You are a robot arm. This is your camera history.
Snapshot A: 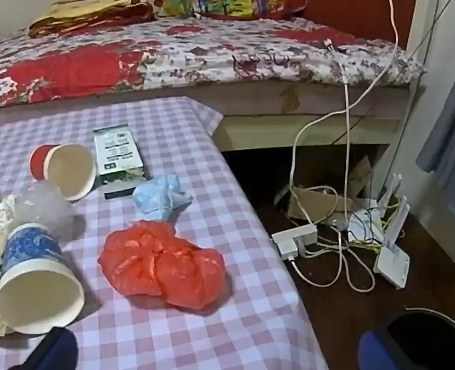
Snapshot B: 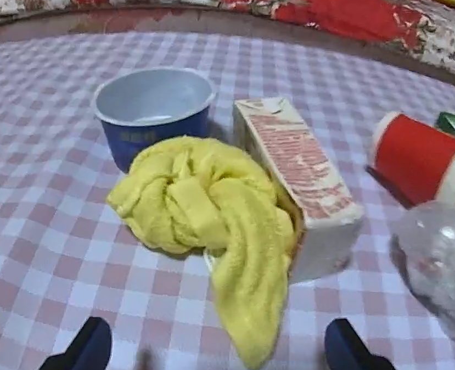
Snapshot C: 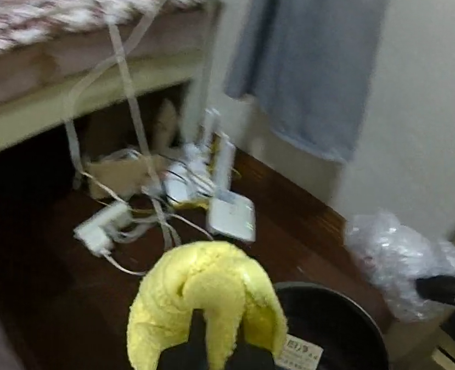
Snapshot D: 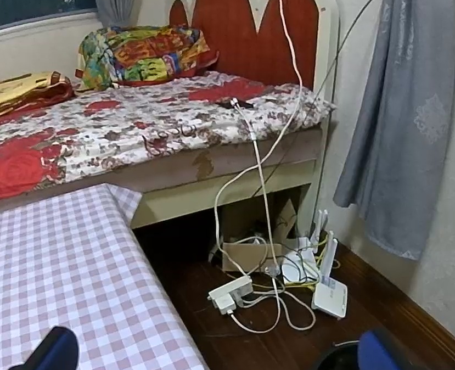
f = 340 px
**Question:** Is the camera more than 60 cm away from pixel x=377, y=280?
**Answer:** yes

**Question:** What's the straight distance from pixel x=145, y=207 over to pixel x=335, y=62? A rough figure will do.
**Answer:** ~74 cm

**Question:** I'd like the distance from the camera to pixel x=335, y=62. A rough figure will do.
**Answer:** ~100 cm

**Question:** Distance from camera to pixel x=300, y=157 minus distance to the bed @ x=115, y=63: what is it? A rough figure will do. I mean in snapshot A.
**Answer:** ~47 cm

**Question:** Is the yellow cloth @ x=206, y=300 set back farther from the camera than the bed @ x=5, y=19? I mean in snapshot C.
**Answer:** no

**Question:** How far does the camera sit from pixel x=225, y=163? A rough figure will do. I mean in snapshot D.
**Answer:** ~92 cm

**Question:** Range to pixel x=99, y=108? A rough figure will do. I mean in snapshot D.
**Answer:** ~107 cm

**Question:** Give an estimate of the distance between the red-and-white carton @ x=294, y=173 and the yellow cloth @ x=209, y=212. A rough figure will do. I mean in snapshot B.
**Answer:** ~5 cm

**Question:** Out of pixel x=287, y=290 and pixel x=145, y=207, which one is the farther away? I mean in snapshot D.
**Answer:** pixel x=287, y=290

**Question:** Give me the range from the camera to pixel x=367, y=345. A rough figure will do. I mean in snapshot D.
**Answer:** ~9 cm

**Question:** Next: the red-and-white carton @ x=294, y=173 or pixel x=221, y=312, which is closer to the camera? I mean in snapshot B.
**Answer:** pixel x=221, y=312

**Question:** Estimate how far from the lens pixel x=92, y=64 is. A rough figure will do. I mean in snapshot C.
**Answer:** ~63 cm

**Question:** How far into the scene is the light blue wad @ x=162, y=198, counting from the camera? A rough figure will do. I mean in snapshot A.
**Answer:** ~34 cm

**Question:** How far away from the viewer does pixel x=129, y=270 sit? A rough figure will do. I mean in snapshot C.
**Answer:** ~70 cm

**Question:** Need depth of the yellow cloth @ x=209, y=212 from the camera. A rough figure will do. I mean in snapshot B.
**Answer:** ~16 cm

